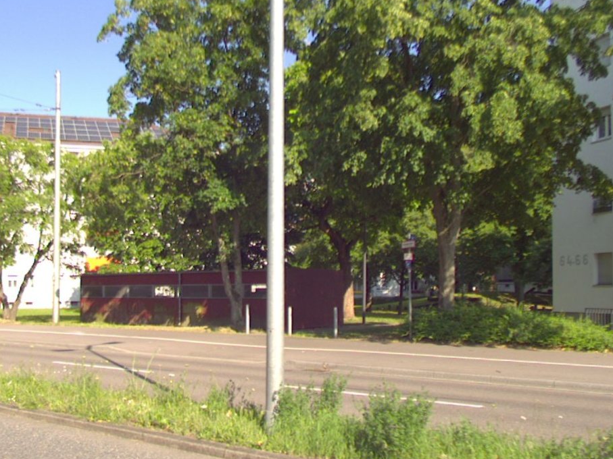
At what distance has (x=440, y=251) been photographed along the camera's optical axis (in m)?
19.0

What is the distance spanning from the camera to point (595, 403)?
31.5 feet

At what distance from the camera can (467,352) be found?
15871 millimetres

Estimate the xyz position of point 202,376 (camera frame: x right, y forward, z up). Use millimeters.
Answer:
(-1839, 11649, -2533)

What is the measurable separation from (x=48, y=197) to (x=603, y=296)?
75.5 feet

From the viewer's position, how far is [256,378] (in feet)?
38.2

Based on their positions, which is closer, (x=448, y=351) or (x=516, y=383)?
(x=516, y=383)

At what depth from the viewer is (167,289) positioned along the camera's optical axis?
27.2 m

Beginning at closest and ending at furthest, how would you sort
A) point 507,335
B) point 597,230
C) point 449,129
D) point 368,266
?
1. point 507,335
2. point 449,129
3. point 597,230
4. point 368,266

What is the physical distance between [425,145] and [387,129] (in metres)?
1.32

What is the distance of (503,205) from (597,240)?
29.2ft

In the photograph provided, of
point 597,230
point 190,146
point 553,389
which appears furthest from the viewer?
point 597,230

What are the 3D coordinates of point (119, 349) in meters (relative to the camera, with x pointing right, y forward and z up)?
(-4.90, 17.14, -3.06)

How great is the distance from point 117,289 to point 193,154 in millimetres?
9689

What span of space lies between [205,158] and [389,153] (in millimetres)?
6309

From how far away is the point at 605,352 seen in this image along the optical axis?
51.2 ft

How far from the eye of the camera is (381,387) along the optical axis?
35.0 ft

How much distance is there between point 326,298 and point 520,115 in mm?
13683

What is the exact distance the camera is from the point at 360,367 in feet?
44.1

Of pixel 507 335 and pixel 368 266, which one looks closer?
pixel 507 335

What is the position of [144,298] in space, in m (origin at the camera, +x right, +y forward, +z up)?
(-6.88, 27.92, -2.81)

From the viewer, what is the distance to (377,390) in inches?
404

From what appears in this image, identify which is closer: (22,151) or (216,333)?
(216,333)
